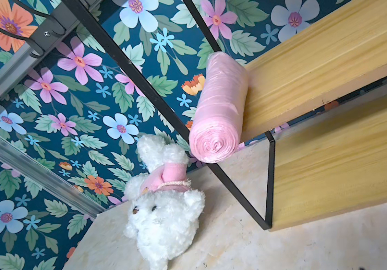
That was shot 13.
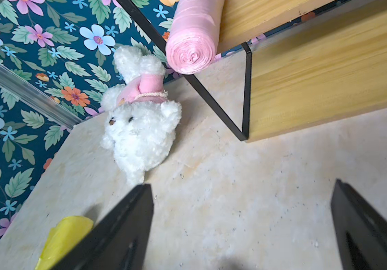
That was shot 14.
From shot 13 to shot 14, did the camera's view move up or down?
Down.
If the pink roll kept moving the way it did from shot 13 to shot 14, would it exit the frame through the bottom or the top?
The top.
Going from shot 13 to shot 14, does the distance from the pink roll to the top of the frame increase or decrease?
Decrease.
